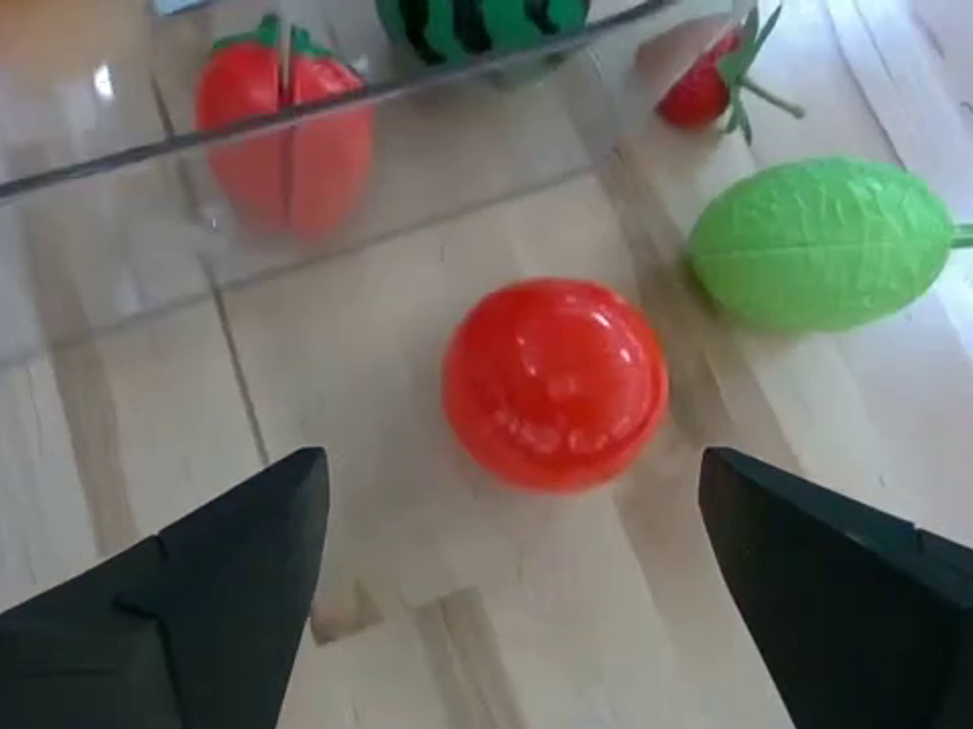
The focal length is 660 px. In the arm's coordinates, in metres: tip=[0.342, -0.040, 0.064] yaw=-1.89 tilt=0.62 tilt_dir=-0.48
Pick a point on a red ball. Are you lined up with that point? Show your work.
Red ball: pixel (557, 386)
Going straight down, the gripper lands at: (480, 498)
Error right in the picture ≈ 0.012 m
Error up in the picture ≈ 0.023 m
Picture right, in the arm's axes = (cos(yaw), sin(yaw)) = (cos(-1.89), sin(-1.89)) = (-0.314, -0.949)
Picture up, in the arm's axes = (-sin(yaw), cos(yaw)) = (0.949, -0.314)
Move = error right × picture right + error up × picture up = 0.012 × (-0.314, -0.949) + 0.023 × (0.949, -0.314) = (0.018, -0.019) m
Goal = tip + move = (0.342, -0.040) + (0.018, -0.019) = (0.360, -0.059) m
Distance to move = √(0.018² + (-0.019)²) = 0.026 m
Lined up (within 0.02 m)? 0.026 ≥ 0.02, so no
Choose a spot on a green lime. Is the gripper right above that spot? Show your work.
Green lime: pixel (823, 242)
Going straight down, the gripper lands at: (480, 498)
Error right in the picture ≈ 0.082 m
Error up in the picture ≈ 0.062 m
Picture right, in the arm's axes = (cos(yaw), sin(yaw)) = (cos(-1.89), sin(-1.89)) = (-0.314, -0.949)
Picture up, in the arm's axes = (-sin(yaw), cos(yaw)) = (0.949, -0.314)
Move = error right × picture right + error up × picture up = 0.082 × (-0.314, -0.949) + 0.062 × (0.949, -0.314) = (0.033, -0.097) m
Goal = tip + move = (0.342, -0.040) + (0.033, -0.097) = (0.375, -0.137) m
Distance to move = √(0.033² + (-0.097)²) = 0.102 m
Lined up (within 0.02 m)? 0.102 ≥ 0.02, so no
